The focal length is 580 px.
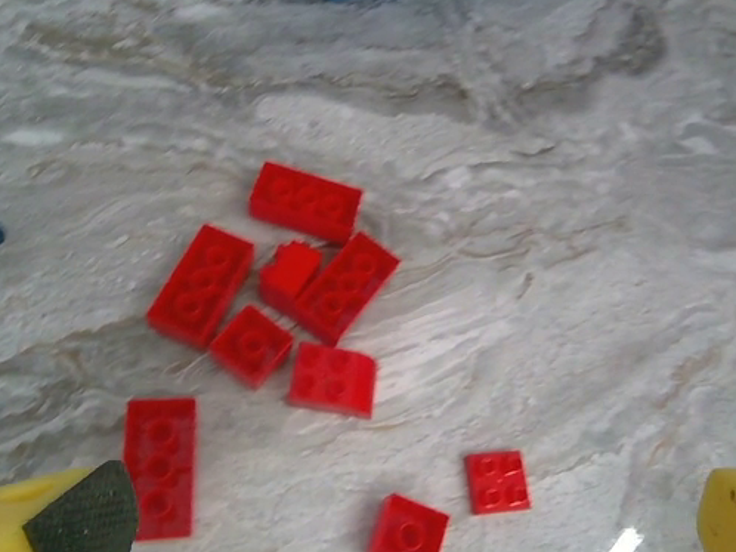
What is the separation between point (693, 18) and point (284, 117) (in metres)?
0.45

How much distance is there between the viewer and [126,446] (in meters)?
0.28

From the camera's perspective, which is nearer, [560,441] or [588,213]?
[560,441]

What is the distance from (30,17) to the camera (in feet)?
1.34

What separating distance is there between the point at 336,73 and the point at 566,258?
218 millimetres

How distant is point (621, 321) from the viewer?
1.262 ft

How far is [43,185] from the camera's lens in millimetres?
352

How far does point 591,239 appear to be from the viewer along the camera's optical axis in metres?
0.41

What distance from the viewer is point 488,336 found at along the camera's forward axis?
14.21 inches

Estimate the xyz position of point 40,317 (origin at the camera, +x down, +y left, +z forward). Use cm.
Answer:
(2.2, 17.4, 31.7)

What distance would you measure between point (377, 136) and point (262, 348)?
0.19 meters

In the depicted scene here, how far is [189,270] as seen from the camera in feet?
1.06

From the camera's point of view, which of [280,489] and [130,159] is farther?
[130,159]

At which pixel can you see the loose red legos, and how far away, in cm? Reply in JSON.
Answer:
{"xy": [346, 283], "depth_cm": 33.7}

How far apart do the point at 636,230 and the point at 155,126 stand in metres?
0.35

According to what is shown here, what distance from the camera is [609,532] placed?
1.044 feet

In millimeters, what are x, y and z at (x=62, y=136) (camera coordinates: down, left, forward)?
(-86, 189, 369)

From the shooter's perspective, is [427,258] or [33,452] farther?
[427,258]
